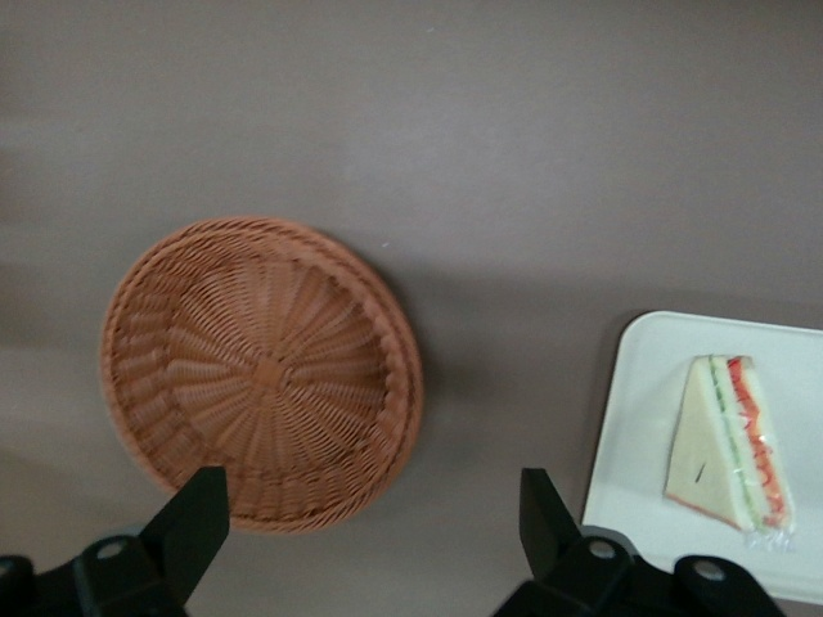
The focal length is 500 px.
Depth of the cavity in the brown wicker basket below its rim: 1.7 inches
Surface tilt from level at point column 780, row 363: 1 deg
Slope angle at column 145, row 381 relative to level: 56 deg
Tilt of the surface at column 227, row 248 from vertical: 33 deg
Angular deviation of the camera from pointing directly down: 13 deg
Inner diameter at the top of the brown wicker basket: 10.7 inches
